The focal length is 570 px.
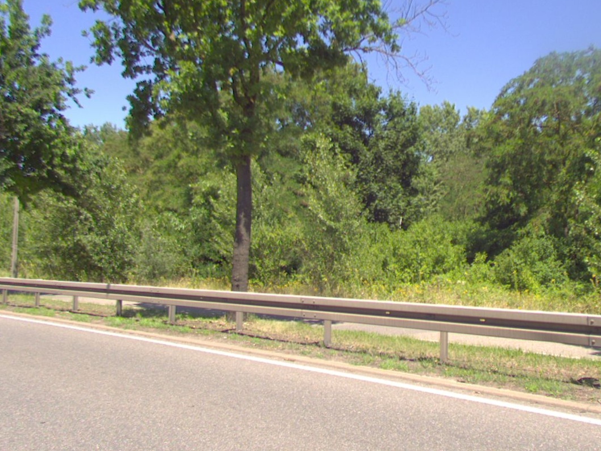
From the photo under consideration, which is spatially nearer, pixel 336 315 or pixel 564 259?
pixel 336 315

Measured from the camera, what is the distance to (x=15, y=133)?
19566 mm

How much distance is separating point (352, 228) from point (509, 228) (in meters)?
11.1

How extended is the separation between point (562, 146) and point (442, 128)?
2759cm

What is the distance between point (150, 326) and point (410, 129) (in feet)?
69.6

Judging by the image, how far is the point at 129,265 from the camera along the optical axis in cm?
2648

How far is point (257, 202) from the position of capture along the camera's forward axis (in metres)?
22.2

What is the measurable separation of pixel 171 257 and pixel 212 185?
3830 mm

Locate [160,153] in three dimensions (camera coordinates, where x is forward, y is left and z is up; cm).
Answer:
(3577, 848, 423)

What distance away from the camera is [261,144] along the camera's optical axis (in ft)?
34.3

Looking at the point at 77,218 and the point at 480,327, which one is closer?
the point at 480,327

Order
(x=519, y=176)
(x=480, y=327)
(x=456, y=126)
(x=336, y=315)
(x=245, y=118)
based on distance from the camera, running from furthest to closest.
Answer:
(x=456, y=126)
(x=519, y=176)
(x=245, y=118)
(x=336, y=315)
(x=480, y=327)

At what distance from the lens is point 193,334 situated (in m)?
9.61

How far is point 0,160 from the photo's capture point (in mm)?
18065

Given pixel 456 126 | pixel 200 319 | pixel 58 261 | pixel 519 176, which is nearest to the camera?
pixel 200 319

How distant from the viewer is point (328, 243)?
736 inches

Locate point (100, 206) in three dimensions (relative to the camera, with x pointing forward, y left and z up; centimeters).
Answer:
(2578, 865, 78)

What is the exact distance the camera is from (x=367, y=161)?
88.5ft

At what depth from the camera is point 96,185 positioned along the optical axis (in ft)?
85.1

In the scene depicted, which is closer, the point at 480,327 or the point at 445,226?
the point at 480,327

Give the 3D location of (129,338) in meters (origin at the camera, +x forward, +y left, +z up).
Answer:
(9.82, 2.84, -1.85)

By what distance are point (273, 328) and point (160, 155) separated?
27.5 metres

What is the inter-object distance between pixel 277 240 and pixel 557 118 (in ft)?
43.7
